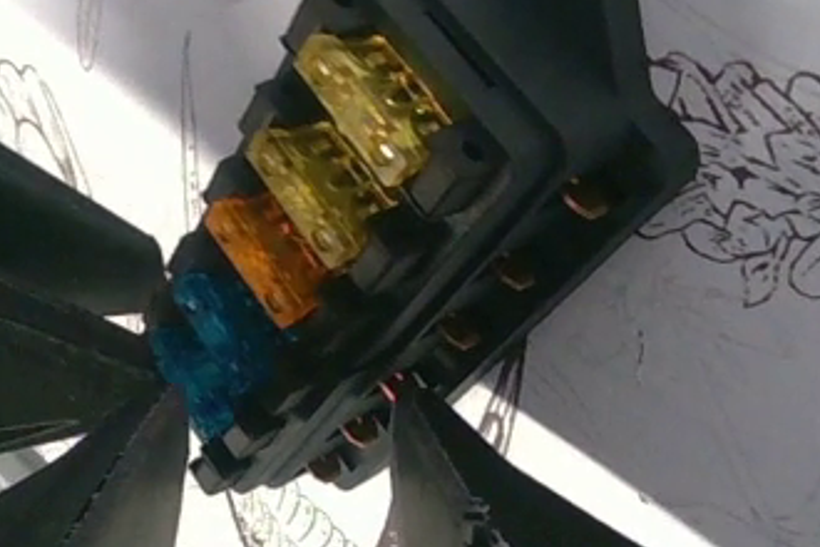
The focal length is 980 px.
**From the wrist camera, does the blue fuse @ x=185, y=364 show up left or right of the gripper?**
Left.

